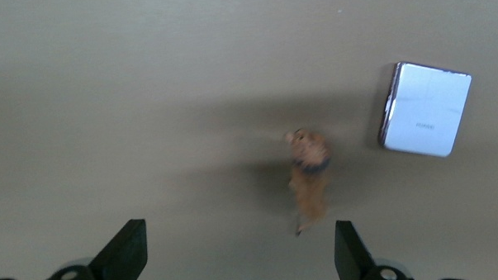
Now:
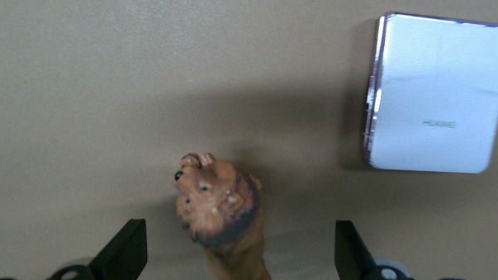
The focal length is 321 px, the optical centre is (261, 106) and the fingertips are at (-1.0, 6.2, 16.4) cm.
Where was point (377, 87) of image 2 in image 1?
[392, 102]
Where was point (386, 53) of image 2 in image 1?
[399, 84]
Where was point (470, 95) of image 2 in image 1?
[444, 111]
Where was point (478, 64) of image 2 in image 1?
[450, 94]
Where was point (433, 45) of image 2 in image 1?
[426, 82]
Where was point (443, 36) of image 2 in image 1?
[431, 77]
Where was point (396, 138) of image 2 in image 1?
[400, 132]
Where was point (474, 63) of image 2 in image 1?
[448, 93]
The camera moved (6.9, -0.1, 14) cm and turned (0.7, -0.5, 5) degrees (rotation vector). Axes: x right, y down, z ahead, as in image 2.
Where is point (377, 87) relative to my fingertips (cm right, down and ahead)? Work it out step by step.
Same point in image 1: (392, 102)
Lens distortion: small
With the camera's turn undone = (392, 102) rotated by (-0.7, 0.5, -5) degrees = (395, 94)
Shift in x = 395 - 377 = 18 px
Pixels from centre = 395 - 261 = 134 px
Depth = (focal length × move right - pixels from centre × move ahead) / shift = (321 × 6.9 - 134 × 14) / 18 = (2214.9 - 1876) / 18 = 338.9 / 18 = 18.8 cm
Right of the camera = (x - centre x) × depth / focal length = (377 - 261) × 18.8 / 321 = 6.8 cm
Down from the camera = (y - centre y) × depth / focal length = (87 - 106) × 18.8 / 321 = -1.1 cm
Offset = (right, down, depth) - fingertips = (6.8, -1.1, 18.8) - (-1.0, 6.2, 16.4) = (7.8, -7.3, 2.4) cm
Would the fingertips close on that exact spot? no
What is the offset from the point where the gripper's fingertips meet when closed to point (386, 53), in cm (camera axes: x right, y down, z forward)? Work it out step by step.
Same point in image 1: (399, 84)
Lens distortion: small
With the camera's turn undone = (399, 84) rotated by (-0.7, 0.5, -5) degrees = (400, 76)
Shift in y = 76 - 53 = 23 px
Pixels from centre = 76 - 106 = -30 px
Depth = (focal length × move down - pixels from centre × move ahead) / shift = (321 × (-0.1) - (-30) × 14) / 23 = (-32.1 - (-420)) / 23 = 387.9 / 23 = 16.9 cm
Right of the camera = (x - centre x) × depth / focal length = (386 - 261) × 16.9 / 321 = 6.6 cm
Down from the camera = (y - centre y) × depth / focal length = (53 - 106) × 16.9 / 321 = -2.8 cm
Offset = (right, down, depth) - fingertips = (6.6, -2.8, 16.9) - (-1.0, 6.2, 16.4) = (7.6, -9.0, 0.5) cm
Would the fingertips close on that exact spot? no
